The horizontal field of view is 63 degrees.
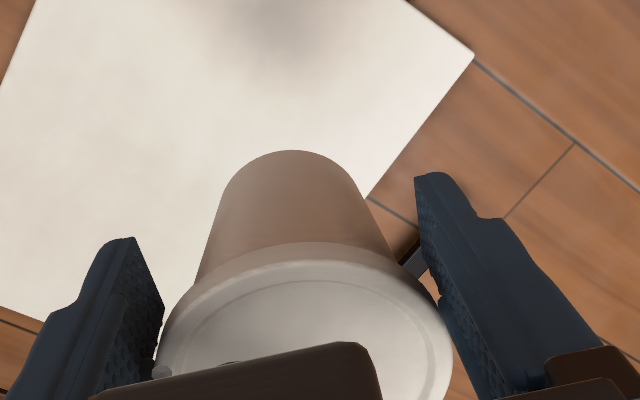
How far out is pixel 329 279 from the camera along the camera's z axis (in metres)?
0.124

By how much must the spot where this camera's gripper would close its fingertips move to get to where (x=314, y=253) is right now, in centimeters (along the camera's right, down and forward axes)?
(1.0, -0.1, -3.3)

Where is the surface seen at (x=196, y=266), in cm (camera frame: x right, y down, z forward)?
(-9.2, 5.0, 39.0)

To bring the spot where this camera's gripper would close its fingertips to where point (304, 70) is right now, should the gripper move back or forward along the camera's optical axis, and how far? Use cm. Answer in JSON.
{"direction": "forward", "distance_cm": 17.2}

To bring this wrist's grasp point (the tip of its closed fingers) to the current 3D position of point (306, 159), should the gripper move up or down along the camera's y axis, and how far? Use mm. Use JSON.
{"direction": "up", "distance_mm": 29}

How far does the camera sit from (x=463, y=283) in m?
0.108

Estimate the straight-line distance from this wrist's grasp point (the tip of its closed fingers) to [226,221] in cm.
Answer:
2.2

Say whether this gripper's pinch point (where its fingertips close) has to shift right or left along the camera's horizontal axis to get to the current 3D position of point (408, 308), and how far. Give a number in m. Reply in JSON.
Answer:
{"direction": "right", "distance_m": 0.033}

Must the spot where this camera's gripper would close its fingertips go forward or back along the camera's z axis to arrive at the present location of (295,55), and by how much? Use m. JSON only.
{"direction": "forward", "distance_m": 0.167}

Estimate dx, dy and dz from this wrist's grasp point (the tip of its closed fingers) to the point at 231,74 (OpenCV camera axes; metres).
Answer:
(-0.044, -0.092, 0.169)

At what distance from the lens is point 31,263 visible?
37.5cm

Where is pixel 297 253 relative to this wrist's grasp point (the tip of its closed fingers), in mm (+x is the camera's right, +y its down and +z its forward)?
(6, -1, -33)

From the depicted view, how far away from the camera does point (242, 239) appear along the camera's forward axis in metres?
0.146

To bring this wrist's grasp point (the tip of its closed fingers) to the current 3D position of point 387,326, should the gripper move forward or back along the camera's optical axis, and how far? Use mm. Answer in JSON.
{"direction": "back", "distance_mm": 22}

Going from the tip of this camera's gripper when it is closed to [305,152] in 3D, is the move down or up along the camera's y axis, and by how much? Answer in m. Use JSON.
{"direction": "up", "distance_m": 0.032}

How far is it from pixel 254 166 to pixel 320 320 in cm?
8.2

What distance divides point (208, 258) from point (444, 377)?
0.075 metres

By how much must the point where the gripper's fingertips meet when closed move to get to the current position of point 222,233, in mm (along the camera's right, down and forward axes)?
(-19, -3, 3)

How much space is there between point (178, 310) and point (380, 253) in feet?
0.184

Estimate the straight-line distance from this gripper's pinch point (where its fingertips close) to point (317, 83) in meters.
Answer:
0.198
